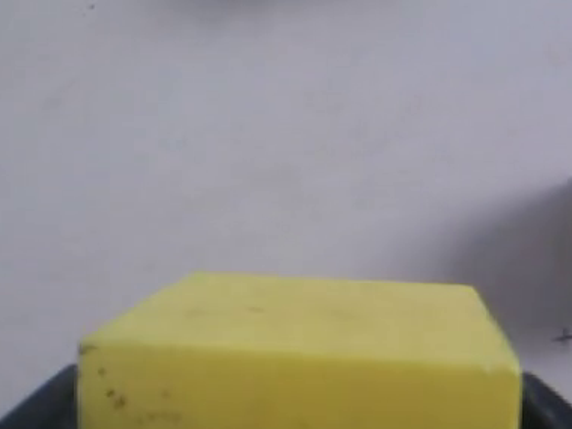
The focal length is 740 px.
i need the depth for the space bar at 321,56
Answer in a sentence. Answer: The camera can't see the space bar from here.
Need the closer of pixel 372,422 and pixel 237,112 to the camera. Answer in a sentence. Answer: Pixel 372,422 is nearer the lens.
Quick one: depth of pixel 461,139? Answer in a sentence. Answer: It's 29.3 cm away.
